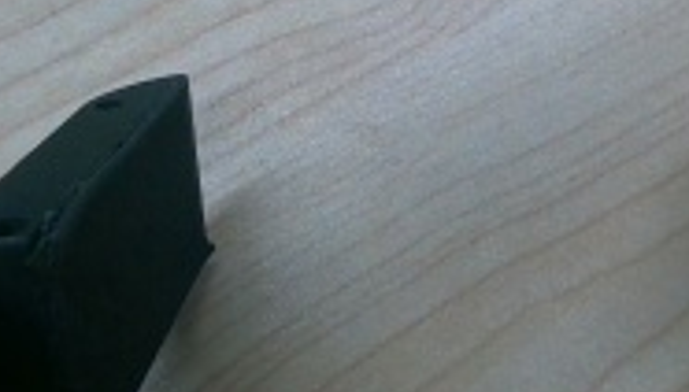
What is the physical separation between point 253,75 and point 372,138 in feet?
0.064

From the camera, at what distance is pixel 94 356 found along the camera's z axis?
0.236ft

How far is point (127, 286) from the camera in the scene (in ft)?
0.253

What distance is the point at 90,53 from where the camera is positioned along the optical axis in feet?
0.388

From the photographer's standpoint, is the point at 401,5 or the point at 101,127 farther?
the point at 401,5

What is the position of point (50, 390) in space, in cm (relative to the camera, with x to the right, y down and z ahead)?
(-2.3, 1.5, 6.9)

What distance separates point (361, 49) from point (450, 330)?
0.042m

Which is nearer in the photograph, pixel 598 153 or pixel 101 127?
pixel 101 127

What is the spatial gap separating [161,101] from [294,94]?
1.22 inches

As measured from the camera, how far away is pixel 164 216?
0.084 m

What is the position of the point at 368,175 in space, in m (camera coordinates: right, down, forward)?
(0.003, -0.003, 0.108)

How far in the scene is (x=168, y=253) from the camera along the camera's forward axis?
0.086m

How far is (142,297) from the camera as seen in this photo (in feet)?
0.262

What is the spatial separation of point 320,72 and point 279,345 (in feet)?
0.125

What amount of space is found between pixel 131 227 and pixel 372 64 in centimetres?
4.8

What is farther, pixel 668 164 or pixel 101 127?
pixel 668 164

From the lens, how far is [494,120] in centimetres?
10.9

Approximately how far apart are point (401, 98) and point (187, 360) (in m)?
0.044

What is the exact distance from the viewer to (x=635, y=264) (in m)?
0.100

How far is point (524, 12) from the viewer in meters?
0.114

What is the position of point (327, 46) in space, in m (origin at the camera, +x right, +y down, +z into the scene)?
(-0.002, -0.022, 0.115)
